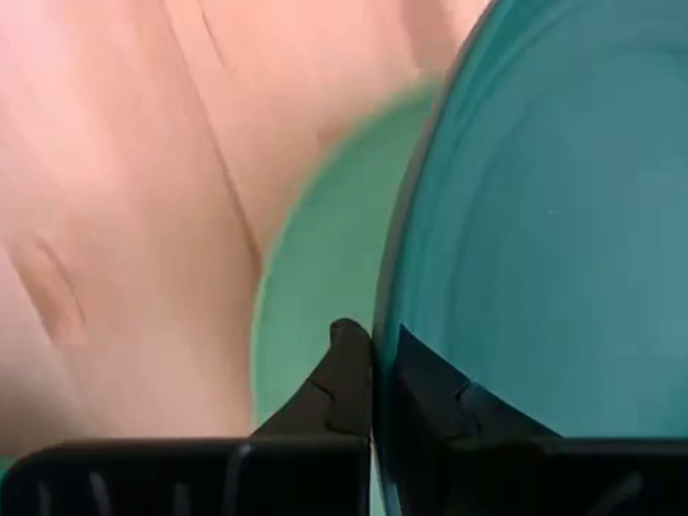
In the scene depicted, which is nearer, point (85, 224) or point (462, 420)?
point (462, 420)

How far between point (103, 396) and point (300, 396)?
0.160m

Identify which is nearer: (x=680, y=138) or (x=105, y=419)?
(x=680, y=138)

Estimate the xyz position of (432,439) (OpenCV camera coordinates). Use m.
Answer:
(0.012, 0.025, 0.063)

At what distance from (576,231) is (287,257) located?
12.7cm

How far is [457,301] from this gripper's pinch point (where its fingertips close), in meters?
0.024

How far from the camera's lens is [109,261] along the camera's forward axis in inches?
7.46

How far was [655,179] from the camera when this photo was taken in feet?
0.453

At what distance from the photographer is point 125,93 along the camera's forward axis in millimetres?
187

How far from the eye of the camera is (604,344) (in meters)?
0.142

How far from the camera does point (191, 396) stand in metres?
0.206

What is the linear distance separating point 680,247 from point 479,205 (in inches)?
3.13

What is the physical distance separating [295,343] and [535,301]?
0.124 meters

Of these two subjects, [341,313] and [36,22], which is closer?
[36,22]

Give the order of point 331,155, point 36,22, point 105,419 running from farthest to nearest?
point 331,155
point 105,419
point 36,22

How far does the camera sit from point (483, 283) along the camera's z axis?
0.122 meters

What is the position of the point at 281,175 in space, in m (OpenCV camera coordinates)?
(-0.029, -0.038, 0.215)

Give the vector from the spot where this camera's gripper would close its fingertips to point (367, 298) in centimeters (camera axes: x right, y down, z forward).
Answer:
(0.3, 0.1, 12.7)

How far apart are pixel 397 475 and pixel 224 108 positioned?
0.171 m

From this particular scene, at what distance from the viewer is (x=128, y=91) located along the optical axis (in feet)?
0.613

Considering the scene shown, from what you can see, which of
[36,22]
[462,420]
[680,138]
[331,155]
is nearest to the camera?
[462,420]

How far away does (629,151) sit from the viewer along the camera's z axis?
0.132 meters

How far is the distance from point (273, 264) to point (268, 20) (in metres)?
0.109

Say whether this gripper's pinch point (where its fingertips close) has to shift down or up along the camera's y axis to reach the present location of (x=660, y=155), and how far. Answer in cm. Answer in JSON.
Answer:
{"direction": "up", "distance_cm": 4.9}

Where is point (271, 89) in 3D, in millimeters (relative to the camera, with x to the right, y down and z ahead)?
(-33, -76, 210)

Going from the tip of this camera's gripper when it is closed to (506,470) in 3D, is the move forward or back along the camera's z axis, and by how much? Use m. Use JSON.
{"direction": "back", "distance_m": 0.062}

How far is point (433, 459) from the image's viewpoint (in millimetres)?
65
